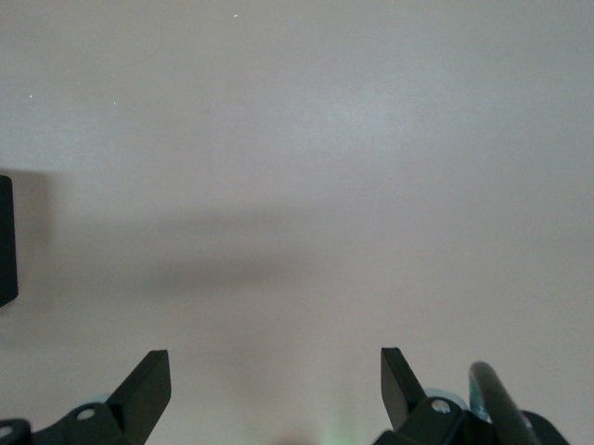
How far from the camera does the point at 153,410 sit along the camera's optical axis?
13.3cm

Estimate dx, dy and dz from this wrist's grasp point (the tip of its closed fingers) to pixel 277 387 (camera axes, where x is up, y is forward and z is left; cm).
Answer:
(-25.2, 51.9, 3.0)

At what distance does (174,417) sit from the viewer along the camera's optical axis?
0.700 metres

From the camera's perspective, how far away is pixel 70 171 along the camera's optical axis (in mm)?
613

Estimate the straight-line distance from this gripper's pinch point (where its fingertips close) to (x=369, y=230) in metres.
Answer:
0.480

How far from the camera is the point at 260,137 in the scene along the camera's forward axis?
59.7 cm

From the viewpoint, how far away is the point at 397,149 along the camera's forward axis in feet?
1.955

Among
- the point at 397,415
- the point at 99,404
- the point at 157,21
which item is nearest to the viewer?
the point at 99,404

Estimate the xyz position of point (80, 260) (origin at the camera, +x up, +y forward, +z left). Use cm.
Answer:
(-6.7, 64.3, 39.5)

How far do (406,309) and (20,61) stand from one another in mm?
774

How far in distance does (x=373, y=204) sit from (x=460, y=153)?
166mm

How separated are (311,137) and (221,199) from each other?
0.609ft

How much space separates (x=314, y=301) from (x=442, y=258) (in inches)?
9.41

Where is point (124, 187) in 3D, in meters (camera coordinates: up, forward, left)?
(0.063, 0.617, 0.301)

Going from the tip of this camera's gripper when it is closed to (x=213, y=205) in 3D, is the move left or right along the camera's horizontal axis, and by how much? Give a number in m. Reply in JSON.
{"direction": "left", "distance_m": 0.138}

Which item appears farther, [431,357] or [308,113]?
[431,357]

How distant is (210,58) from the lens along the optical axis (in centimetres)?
57.5

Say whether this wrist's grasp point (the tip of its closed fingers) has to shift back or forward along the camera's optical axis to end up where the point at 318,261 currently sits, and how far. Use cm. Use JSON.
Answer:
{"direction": "forward", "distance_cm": 47.1}

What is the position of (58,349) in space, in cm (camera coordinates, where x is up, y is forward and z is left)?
(-24.0, 67.6, 45.9)

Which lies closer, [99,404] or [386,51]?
[99,404]

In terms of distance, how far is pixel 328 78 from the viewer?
578 mm

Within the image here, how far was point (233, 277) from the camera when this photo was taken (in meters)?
0.643

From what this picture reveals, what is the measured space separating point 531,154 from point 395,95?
248mm

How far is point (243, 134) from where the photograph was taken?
0.597 meters

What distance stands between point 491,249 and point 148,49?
0.666m

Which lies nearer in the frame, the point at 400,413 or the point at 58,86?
the point at 400,413

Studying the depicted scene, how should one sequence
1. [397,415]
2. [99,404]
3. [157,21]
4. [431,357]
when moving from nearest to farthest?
[99,404], [397,415], [157,21], [431,357]
